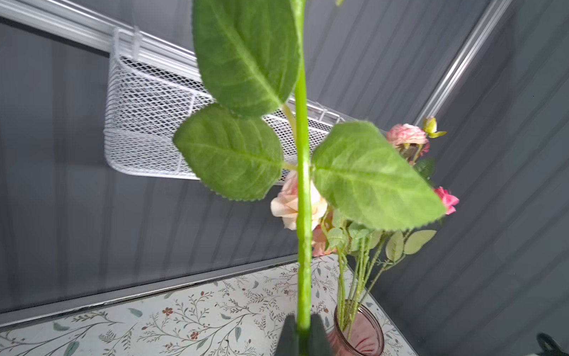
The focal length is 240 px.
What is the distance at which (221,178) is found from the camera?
0.298ft

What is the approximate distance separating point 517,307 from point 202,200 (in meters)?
0.799

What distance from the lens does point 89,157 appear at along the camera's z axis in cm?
37.5

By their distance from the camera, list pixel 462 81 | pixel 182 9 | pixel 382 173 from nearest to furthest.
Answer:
1. pixel 382 173
2. pixel 182 9
3. pixel 462 81

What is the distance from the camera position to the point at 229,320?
21.42 inches

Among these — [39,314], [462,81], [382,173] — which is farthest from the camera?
[462,81]

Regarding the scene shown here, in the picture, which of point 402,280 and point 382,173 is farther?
point 402,280

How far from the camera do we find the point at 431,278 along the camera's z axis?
699mm

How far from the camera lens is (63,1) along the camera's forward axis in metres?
0.278

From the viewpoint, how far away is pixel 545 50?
540 millimetres

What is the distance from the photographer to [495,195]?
0.590m

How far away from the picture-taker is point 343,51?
478 millimetres

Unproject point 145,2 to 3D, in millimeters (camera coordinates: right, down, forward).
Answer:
(-165, -196, 311)

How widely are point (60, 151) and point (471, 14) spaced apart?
90.8cm

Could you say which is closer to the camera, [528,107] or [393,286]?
[528,107]

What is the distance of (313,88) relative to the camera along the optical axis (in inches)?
19.43

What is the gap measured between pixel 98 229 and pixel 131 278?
158 mm

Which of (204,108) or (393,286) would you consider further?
(393,286)

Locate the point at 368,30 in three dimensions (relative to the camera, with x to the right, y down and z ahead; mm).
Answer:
(170, -275, 480)

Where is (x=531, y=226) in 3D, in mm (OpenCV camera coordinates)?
(603, 109, 530)

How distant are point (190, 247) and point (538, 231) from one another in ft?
2.728

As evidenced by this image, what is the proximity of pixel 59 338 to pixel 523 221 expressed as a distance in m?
0.991

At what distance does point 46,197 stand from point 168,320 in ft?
0.979
